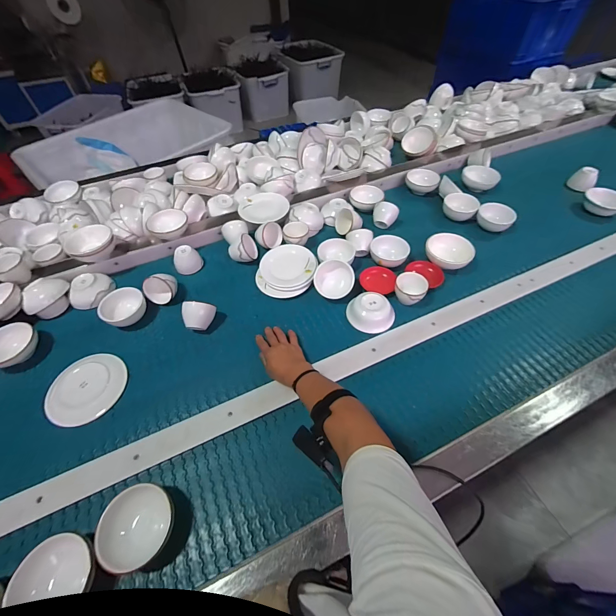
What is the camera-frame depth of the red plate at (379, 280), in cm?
76.1
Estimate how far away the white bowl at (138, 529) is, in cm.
46.2
